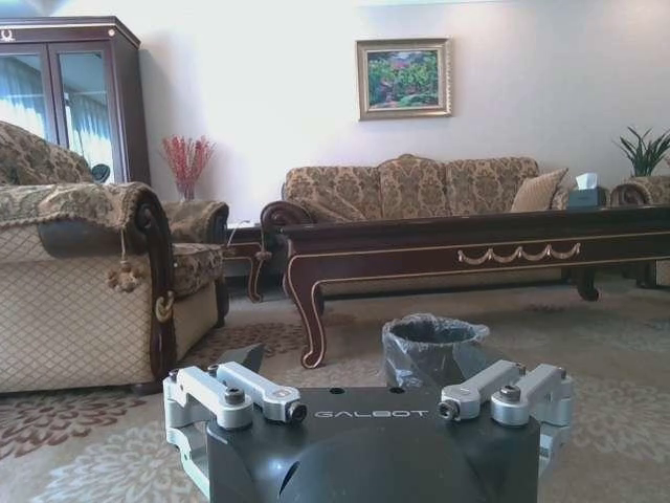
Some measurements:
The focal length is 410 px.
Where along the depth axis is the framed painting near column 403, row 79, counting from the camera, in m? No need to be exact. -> 3.45m from the camera.
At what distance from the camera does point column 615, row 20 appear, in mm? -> About 3491mm from the camera.
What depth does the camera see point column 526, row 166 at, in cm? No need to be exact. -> 325cm.
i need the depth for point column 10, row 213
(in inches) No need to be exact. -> Its depth is about 42in.
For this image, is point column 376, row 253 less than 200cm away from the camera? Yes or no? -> Yes.
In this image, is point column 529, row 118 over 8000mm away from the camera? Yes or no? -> No.
